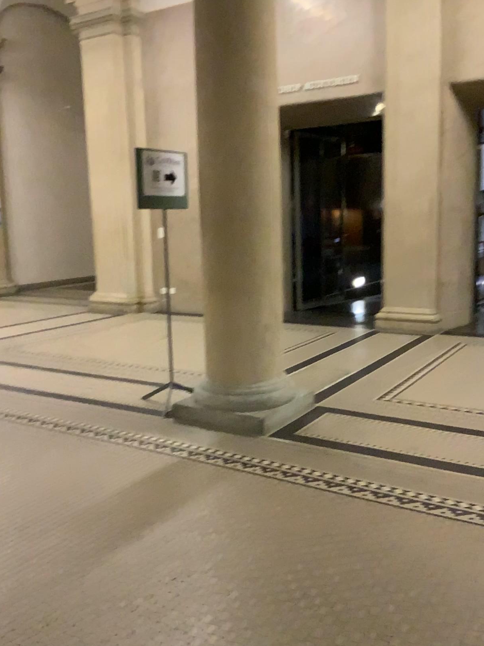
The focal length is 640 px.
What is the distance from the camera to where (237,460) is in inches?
138

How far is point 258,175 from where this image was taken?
3.94 m

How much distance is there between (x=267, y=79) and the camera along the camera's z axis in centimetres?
387

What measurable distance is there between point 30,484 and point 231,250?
5.81ft

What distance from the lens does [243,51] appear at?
3.80 metres

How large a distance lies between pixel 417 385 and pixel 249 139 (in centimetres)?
220

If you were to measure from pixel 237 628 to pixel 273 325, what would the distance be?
88.2 inches

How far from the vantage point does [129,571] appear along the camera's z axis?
2.46 metres

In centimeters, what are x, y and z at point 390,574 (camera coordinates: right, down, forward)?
(54, 92, 238)

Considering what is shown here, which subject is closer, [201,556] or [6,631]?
[6,631]

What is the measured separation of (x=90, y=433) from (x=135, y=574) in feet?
5.51

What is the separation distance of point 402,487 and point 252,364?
1.38 m

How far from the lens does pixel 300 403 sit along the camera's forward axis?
4309 mm

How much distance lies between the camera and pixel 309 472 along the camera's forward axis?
3.32 metres

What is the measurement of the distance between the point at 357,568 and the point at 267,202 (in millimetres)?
2307

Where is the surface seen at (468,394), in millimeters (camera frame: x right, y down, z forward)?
(1594, 501, 4496)

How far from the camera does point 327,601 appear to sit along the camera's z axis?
2.23m

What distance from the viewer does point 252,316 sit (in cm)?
409

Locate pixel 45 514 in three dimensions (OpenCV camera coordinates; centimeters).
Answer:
(-89, 86, 294)
